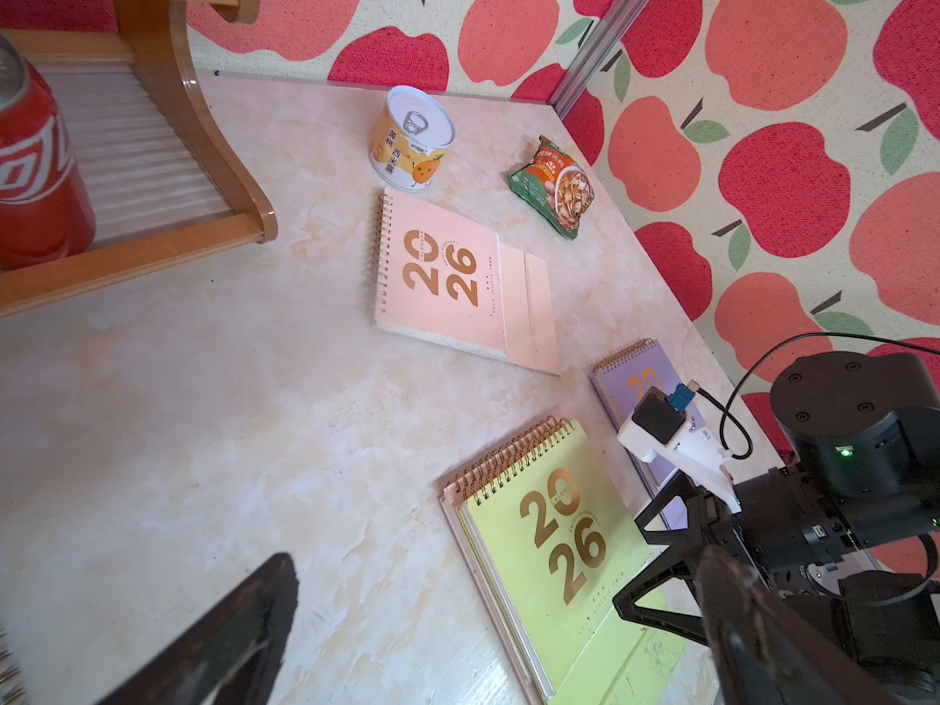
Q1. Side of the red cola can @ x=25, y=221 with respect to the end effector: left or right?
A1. left

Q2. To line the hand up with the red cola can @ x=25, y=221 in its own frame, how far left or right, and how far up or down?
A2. left: 23.6 cm / up: 5.0 cm

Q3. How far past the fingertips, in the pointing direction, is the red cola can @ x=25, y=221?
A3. roughly 14.3 cm

